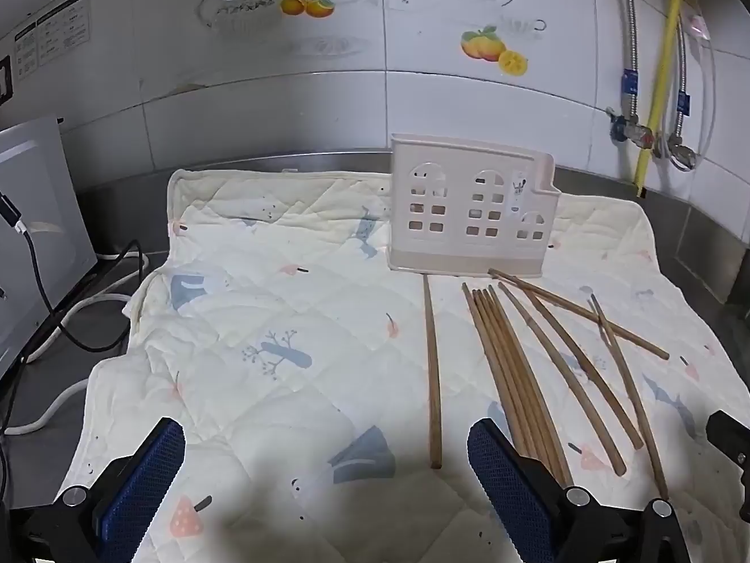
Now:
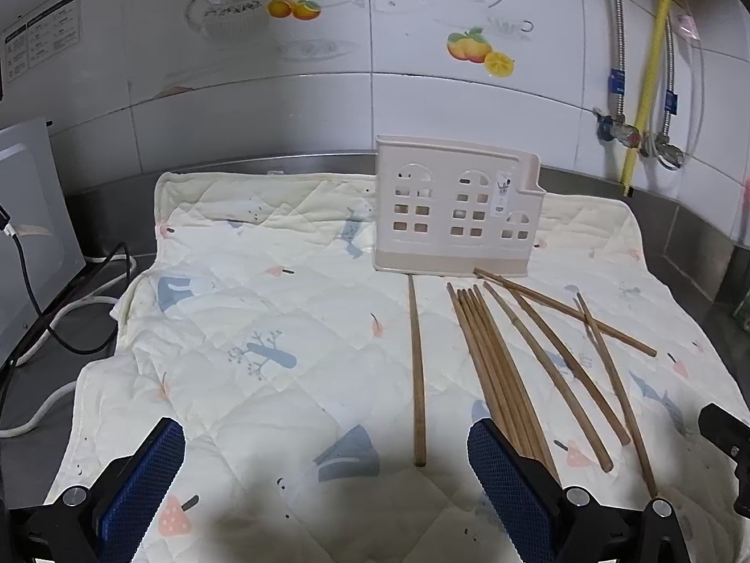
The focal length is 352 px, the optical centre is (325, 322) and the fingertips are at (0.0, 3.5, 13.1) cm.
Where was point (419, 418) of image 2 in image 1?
[435, 420]
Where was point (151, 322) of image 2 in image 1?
[164, 321]
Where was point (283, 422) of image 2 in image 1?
[298, 423]
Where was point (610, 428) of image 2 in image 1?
[623, 431]
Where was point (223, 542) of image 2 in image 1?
[235, 544]
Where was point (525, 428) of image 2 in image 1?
[540, 431]
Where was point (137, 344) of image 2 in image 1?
[150, 342]
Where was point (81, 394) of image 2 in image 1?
[93, 392]
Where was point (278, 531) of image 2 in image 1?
[290, 533]
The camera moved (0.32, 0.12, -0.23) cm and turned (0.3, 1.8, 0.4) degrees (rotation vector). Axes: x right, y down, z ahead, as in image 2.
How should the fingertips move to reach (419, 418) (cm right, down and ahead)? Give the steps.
In image 1: (435, 420)
Lens distortion: small
With the camera's turn undone = (435, 420) rotated by (-0.3, -1.8, -0.4) degrees = (424, 420)
Parallax in x = 424 - 419 = 5 px, too small to triangulate
Depth by eye ≈ 23.2 cm
Right of the camera ≈ 6.5 cm
Down from the camera ≈ 6.7 cm
Offset = (right, down, depth) - fingertips = (6.5, 6.7, 23.2) - (0.0, 3.5, 13.1) = (6.5, 3.2, 10.1) cm
If I closed now, would that point be between the fingertips? no
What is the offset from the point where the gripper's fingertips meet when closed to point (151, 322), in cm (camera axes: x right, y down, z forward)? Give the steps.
In image 1: (164, 321)
Lens distortion: too large to triangulate
Depth by eye ≈ 31.2 cm
Right of the camera ≈ -16.9 cm
Down from the camera ≈ 0.0 cm
Offset = (right, down, depth) - fingertips = (-16.9, 0.0, 31.2) - (0.0, 3.5, 13.1) = (-16.9, -3.5, 18.1) cm
If I closed now, would that point be between the fingertips? no
